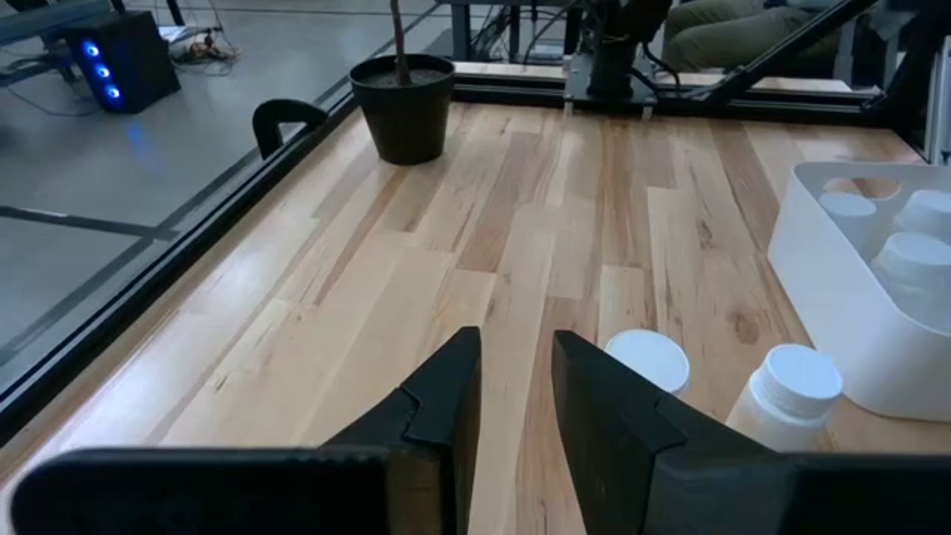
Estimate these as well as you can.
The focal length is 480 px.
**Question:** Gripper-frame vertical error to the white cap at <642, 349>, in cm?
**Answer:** Shift 8 cm down.

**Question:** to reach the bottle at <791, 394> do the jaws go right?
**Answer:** Yes

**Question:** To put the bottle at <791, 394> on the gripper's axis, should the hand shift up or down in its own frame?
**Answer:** It's down in the gripper's frame.

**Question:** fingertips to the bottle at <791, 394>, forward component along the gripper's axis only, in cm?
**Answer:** 11 cm from the fingertips.

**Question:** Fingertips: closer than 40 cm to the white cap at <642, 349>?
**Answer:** Yes

